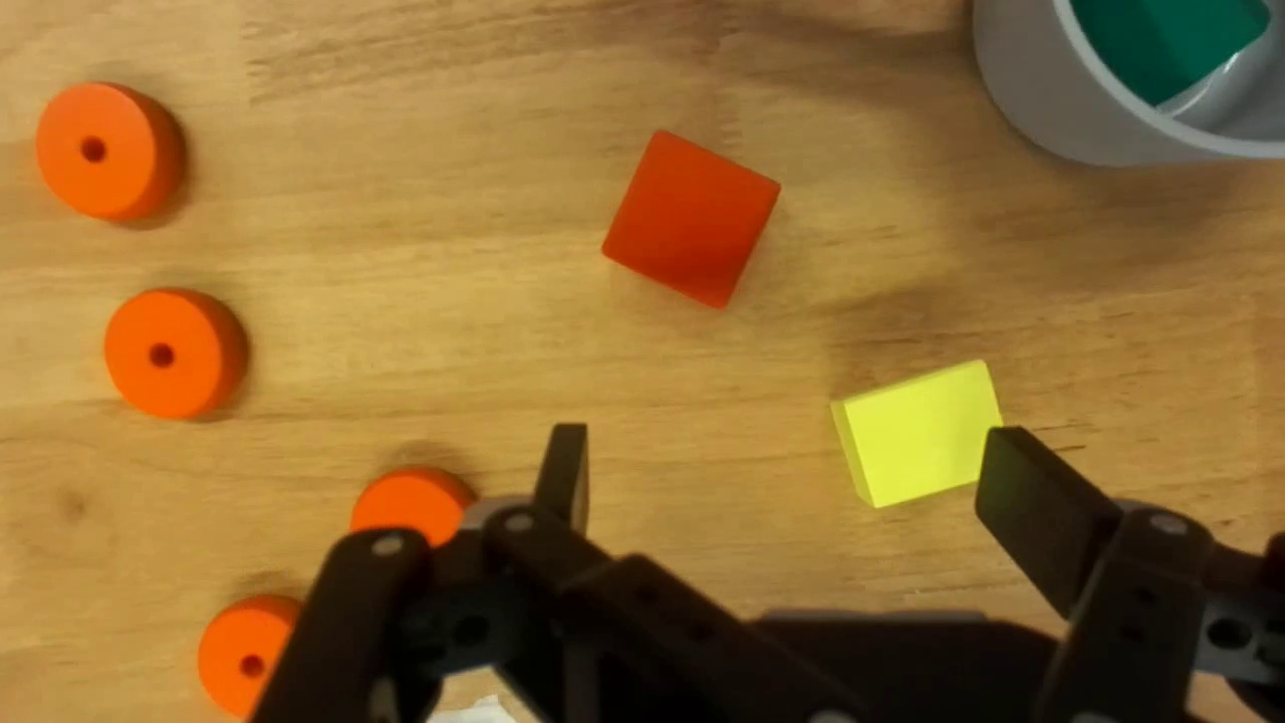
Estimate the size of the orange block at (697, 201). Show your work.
Real size ≈ 3.2 cm
Endpoints: (661, 282), (719, 156)
Size in the image = √((719 − 661)² + (282 − 156)²) = 139 px
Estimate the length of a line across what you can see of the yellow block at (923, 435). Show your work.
Real size ≈ 2.8 cm
Endpoints: (907, 381), (940, 490)
Size in the image = √((940 − 907)² + (490 − 381)²) = 114 px
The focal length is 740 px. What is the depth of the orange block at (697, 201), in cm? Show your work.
Distance from the camera = focal length × real size ÷ size in the image = 740 × 3.2 ÷ 139 = 17.0 cm
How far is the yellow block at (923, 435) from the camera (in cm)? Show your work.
Distance from the camera = focal length × real size ÷ size in the image = 740 × 2.8 ÷ 114 = 18.2 cm
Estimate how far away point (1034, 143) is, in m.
0.192
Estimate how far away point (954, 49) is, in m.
0.191
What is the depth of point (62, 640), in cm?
23.1
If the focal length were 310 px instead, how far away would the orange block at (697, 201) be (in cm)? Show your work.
Distance from the camera = focal length × real size ÷ size in the image = 310 × 3.2 ÷ 139 = 7.1 cm
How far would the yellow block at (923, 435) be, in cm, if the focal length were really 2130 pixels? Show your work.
Distance from the camera = focal length × real size ÷ size in the image = 2130 × 2.8 ÷ 114 = 52.3 cm
